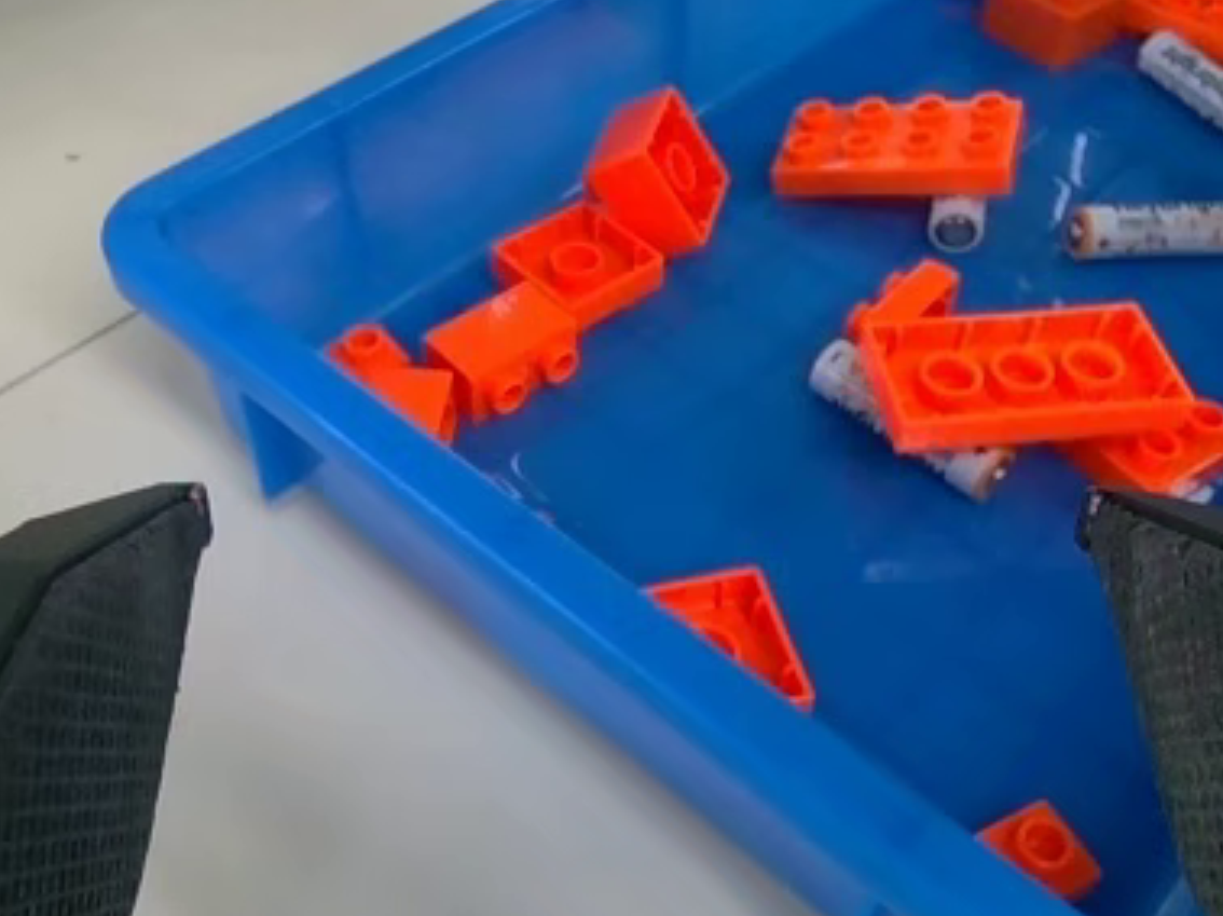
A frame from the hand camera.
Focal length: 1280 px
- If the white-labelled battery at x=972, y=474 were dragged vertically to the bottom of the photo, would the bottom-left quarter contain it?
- no
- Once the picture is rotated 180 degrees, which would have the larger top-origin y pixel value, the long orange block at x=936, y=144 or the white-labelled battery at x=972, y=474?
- the long orange block
